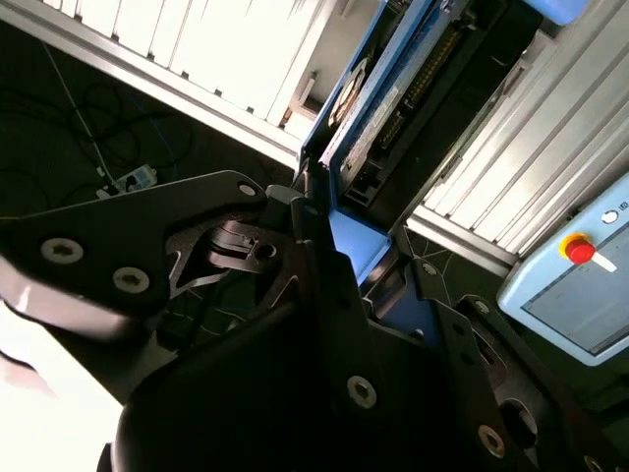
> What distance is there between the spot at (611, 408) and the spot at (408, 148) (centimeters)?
238.9
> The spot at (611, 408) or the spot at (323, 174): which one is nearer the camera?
spot at (323, 174)
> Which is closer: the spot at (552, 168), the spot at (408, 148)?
spot at (408, 148)
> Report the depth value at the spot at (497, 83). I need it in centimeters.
11.2
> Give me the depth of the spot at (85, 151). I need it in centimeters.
132.5
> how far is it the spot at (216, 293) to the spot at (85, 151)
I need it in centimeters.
69.5
